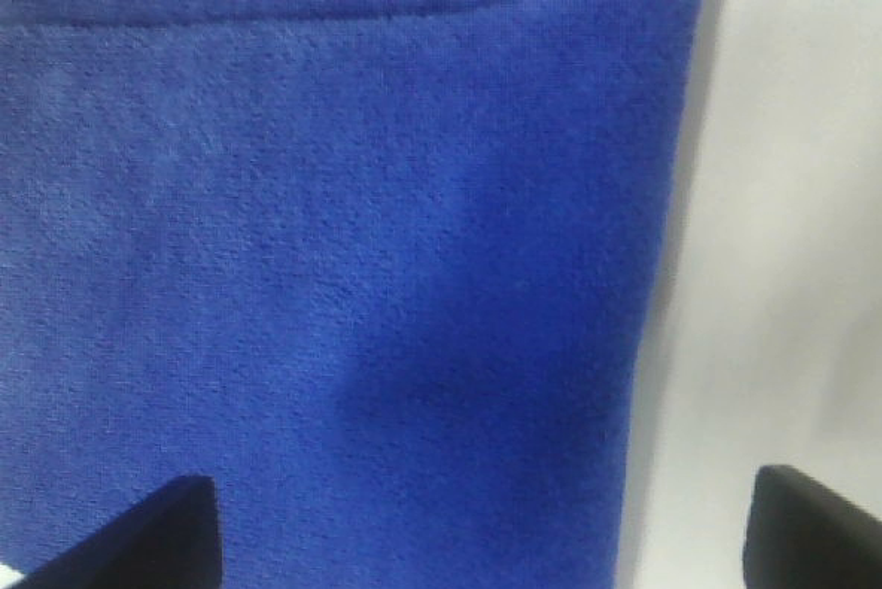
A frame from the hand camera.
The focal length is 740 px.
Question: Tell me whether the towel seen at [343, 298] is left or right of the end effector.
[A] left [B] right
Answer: [A] left

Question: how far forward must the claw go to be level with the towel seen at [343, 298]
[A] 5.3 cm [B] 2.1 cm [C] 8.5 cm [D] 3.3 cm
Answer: [D] 3.3 cm

